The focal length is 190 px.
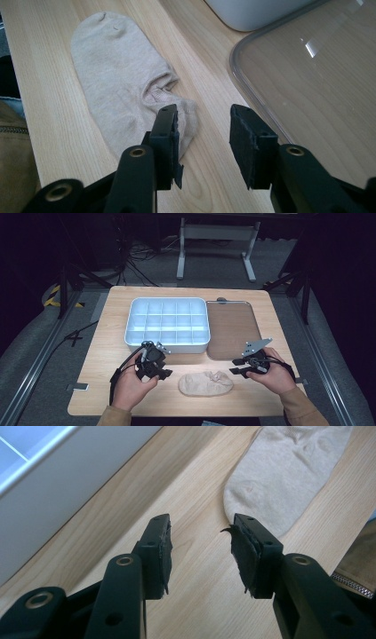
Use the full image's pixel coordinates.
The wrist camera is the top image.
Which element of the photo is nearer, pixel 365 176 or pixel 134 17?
pixel 365 176

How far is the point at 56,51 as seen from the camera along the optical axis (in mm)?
212

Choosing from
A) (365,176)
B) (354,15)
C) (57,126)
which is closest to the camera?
(365,176)

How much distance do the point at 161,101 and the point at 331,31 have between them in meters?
0.19

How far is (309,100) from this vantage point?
178 millimetres

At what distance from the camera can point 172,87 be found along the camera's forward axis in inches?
7.48

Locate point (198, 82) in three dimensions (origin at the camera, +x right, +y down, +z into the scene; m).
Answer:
(0.010, -0.024, 0.191)

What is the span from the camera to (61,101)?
0.19m

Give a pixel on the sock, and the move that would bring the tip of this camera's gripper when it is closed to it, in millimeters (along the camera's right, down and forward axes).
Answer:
(120, 84), offset (-77, -28, 81)

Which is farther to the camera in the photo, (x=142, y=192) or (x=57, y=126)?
(x=57, y=126)

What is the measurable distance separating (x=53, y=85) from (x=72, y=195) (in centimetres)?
18.4

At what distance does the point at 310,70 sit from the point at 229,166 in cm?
12.4

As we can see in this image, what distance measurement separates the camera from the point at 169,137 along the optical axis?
0.242 ft

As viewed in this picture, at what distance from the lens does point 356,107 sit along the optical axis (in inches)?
6.81

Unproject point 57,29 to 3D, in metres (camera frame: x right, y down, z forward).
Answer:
(-0.152, -0.090, 0.223)

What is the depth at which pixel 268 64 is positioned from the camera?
0.631 ft

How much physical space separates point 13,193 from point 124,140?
12.1cm

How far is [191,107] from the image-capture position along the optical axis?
0.18 meters
